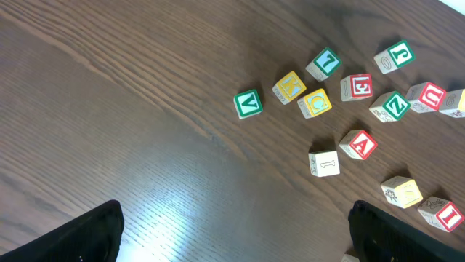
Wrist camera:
Question: If the arm is centered on the green-marked cube seen at (x=248, y=104) and needs to be centered on the pale block seen at (x=323, y=159), does it move left or right in the camera view?
Answer: Right.

Question: In a pixel editor, which arrow, right or left, would you hold to drag a marker placed on the pale block seen at (x=323, y=159) over to the green-marked cube seen at (x=248, y=104)?
Answer: Left.

